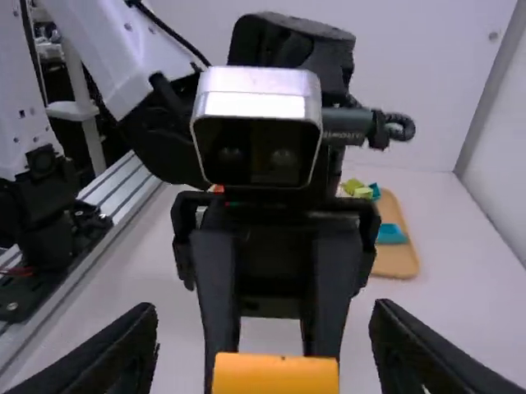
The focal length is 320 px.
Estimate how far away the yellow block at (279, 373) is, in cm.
8.1
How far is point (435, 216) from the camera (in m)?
0.641
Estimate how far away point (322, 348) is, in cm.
11.3
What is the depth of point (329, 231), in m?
0.141
